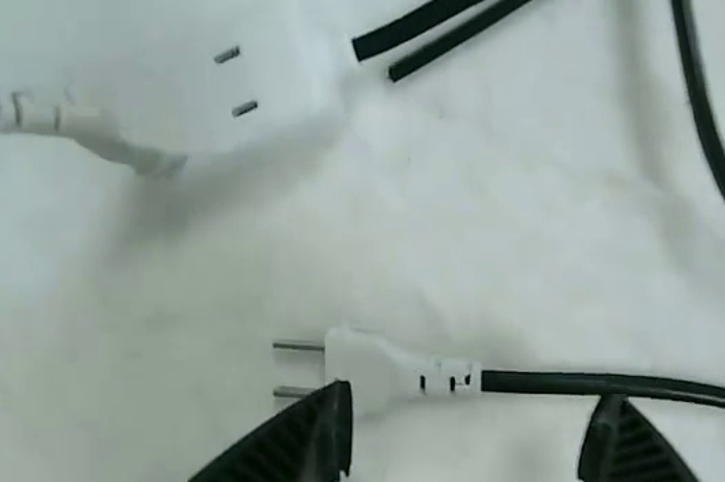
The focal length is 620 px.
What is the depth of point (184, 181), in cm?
16.9
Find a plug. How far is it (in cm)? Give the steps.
Position in the image: (383, 375)
Edges: (364, 414), (384, 340)
Size in pixels = sqrt((384 - 364)^2 + (414 - 340)^2) = 77 px
Physical size: about 2.1 cm
Distance from the camera = focal length * physical size / size in pixels = 620 * 2.1 / 77 = 16.9 cm
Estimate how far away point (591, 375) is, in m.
0.149
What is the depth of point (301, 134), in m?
0.159
